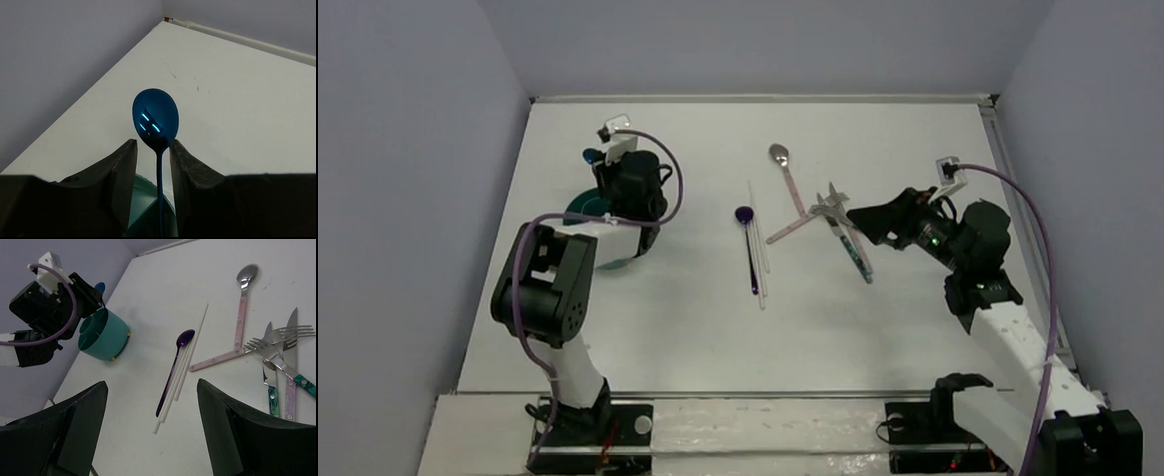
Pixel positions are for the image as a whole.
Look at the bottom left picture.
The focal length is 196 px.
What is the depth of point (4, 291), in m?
0.639
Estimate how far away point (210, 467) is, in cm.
29.8
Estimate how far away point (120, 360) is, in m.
0.580
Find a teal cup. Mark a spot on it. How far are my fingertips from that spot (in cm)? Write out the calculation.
Where the fingertips would meet: pixel (152, 384), depth ≈ 14.9 cm
Teal cup: pixel (104, 335), depth ≈ 52.5 cm
Forward = object depth − fingertip depth = 52.5 − 14.9 = 37.6 cm
Right of the fingertips ≈ -14.1 cm
Down from the fingertips ≈ -8.4 cm
Total distance = √(forward² + right² + down²) = √(37.6² + (-14.1)² + (-8.4)²) = 41.0 cm
